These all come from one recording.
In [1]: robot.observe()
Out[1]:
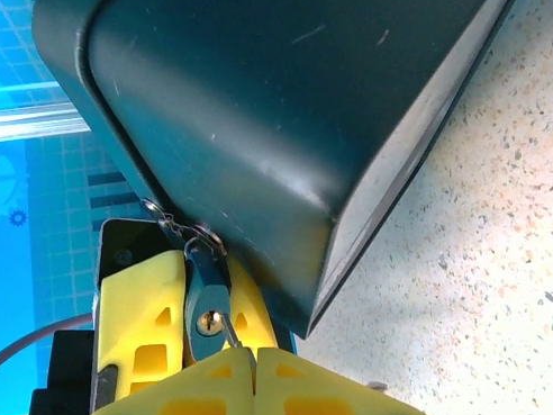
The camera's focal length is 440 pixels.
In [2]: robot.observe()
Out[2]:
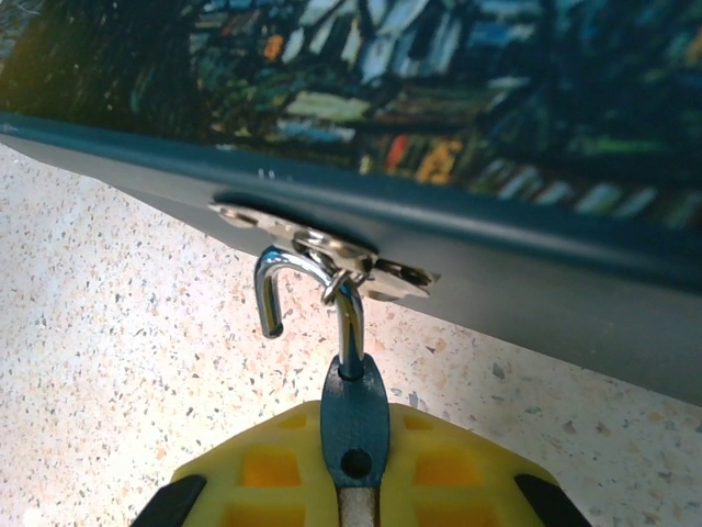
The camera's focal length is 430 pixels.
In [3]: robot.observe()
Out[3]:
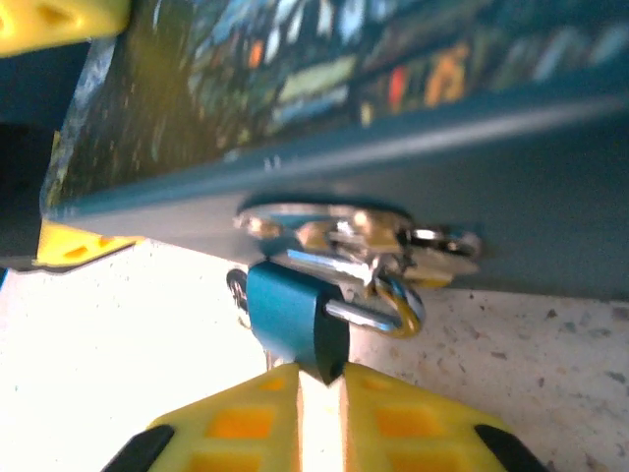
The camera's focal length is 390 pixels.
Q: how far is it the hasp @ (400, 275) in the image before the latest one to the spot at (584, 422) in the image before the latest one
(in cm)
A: 7.3 centimeters
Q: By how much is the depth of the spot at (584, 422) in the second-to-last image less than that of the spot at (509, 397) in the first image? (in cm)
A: 10.6 centimeters
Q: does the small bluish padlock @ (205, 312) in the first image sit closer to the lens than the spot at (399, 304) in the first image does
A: yes
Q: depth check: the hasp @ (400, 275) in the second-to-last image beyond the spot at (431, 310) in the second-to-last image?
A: no
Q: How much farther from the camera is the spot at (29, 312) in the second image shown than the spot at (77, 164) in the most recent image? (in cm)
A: 16.8 centimeters
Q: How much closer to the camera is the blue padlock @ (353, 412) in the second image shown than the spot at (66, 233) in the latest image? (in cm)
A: 7.8 centimeters
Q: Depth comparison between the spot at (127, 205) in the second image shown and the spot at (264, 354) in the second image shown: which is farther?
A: the spot at (127, 205) in the second image shown
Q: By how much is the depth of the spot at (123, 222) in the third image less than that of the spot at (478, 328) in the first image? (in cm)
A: 16.2 centimeters
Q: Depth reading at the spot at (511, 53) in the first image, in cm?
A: 18.2 centimeters
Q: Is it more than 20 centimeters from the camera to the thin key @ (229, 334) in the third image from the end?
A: no
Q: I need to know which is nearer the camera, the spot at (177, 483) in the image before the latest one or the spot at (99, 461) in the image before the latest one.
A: the spot at (177, 483) in the image before the latest one
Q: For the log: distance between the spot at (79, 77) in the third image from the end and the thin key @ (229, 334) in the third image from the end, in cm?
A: 8.0 centimeters
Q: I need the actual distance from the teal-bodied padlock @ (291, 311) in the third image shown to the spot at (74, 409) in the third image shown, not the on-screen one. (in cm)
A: 21.7 centimeters
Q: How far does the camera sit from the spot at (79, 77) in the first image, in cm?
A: 8.9 centimeters
